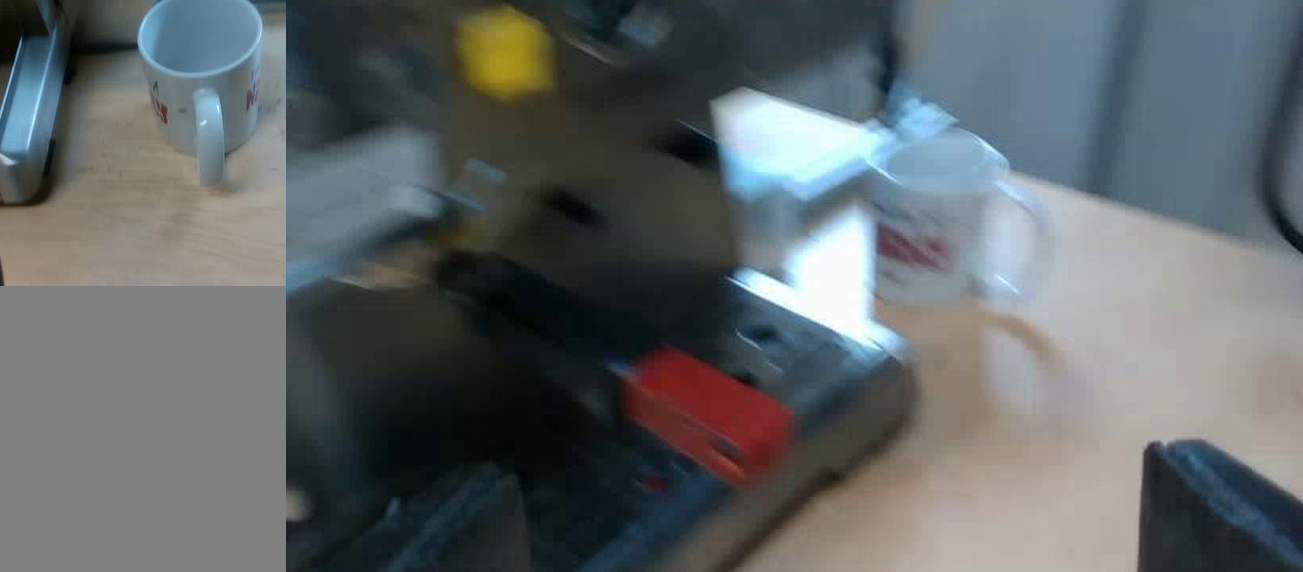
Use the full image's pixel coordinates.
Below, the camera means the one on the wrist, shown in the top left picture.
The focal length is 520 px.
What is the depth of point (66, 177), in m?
0.413
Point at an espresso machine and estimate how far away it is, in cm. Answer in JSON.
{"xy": [28, 115], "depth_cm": 38.3}
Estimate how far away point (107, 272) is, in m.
0.364
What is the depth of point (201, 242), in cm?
36.7
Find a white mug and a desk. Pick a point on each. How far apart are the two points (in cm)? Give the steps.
White mug: at (200, 47), depth ≈ 40.2 cm
Desk: at (147, 243), depth ≈ 37.2 cm
Gap across the image ≈ 15.3 cm
Depth gap = 40.2 - 37.2 = 3.0 cm
Total distance = √(gap across the image² + depth gap²) = √(15.3² + 3.0²) = 15.6 cm
